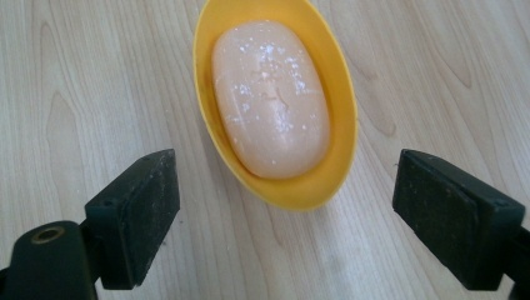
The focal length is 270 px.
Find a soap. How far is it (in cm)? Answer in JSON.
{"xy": [269, 93], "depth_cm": 13.7}
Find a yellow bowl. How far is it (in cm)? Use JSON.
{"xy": [300, 193], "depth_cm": 13.5}
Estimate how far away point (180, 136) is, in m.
0.190
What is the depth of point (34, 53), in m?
0.206
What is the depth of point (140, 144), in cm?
19.1
